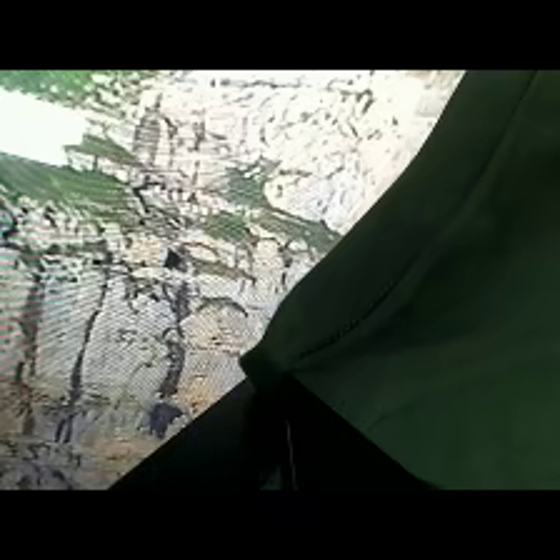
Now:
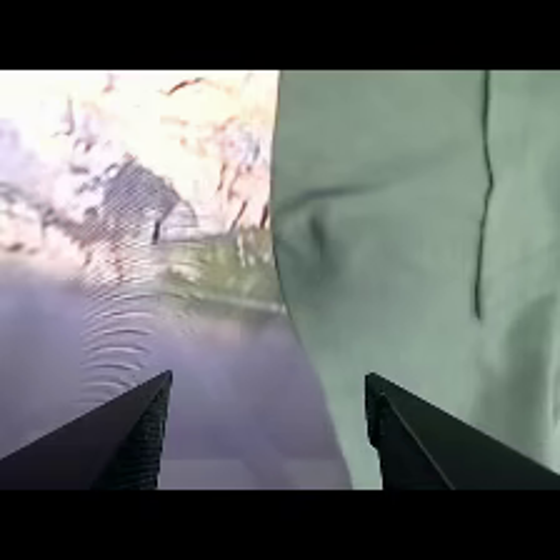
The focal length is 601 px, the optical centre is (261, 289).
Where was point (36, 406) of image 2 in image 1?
out of view
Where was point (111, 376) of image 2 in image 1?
out of view
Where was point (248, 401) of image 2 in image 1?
out of view
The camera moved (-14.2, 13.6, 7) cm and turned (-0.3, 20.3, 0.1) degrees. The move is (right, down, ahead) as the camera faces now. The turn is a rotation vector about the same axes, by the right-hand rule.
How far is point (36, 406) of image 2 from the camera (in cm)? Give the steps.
Same point in image 1: out of view, so can't triangulate
Depth: about 20.5 cm
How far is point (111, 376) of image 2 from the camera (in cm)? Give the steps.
Same point in image 1: out of view, so can't triangulate
Depth: about 21.2 cm
